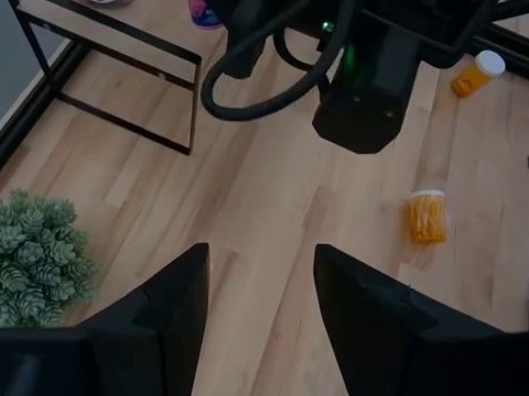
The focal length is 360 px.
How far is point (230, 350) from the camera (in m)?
0.415
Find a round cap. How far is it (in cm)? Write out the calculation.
Position in the image: (490, 62)
Endpoints: (480, 53), (500, 73)
Size in the image = √((500 − 480)² + (73 − 53)²) = 28 px
Physical size ≈ 4.5 cm
Depth = focal length × physical size ÷ size in the image = 360 × 4.5 ÷ 28 = 57.9 cm
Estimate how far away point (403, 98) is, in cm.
23.0
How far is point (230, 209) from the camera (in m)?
0.474
